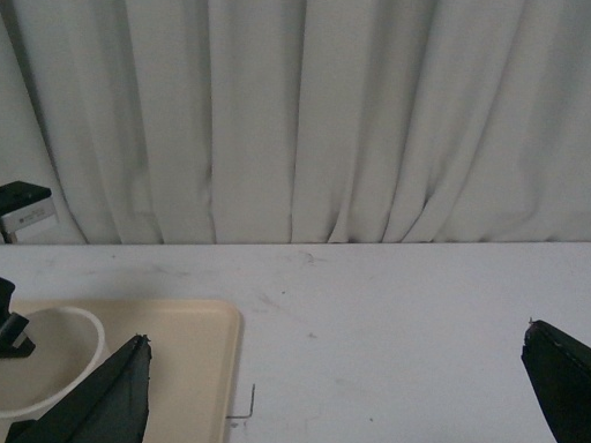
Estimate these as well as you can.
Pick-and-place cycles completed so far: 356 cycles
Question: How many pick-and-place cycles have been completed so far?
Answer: So far, 356 cycles have been completed.

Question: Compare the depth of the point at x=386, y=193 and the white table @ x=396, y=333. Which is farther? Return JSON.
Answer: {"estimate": "point at x=386, y=193"}

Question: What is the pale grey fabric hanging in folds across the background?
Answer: Curtain

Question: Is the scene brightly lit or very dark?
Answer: Brightly lit

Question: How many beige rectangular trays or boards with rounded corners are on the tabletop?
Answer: Just one

